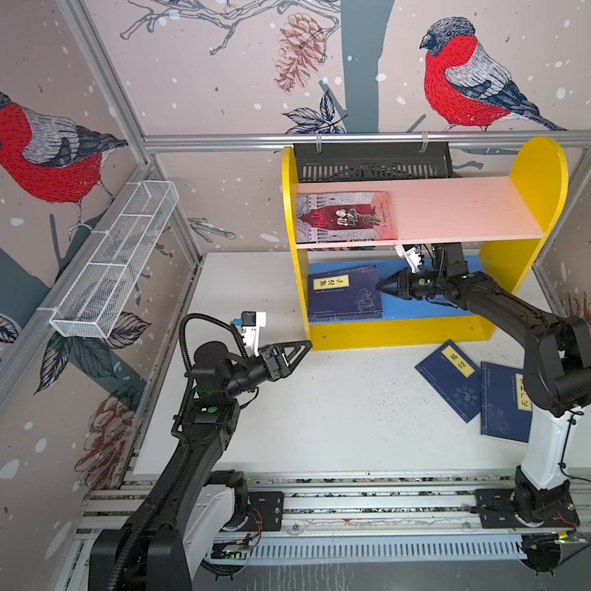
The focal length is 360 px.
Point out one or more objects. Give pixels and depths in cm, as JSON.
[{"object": "red illustrated book", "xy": [354, 215], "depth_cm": 72.4}, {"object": "yellow shelf with coloured boards", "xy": [503, 224], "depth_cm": 72.1}, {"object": "aluminium top crossbar", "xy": [549, 139], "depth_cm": 67.8}, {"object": "black perforated tray", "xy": [408, 161], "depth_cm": 95.7}]
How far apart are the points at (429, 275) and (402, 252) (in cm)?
8.9
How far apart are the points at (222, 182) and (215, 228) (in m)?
0.19
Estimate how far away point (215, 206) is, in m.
1.12
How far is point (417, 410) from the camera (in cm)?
88.6
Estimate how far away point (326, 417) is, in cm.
87.5
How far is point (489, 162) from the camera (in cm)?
101.3
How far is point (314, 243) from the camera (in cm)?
68.0
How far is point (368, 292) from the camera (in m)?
0.91
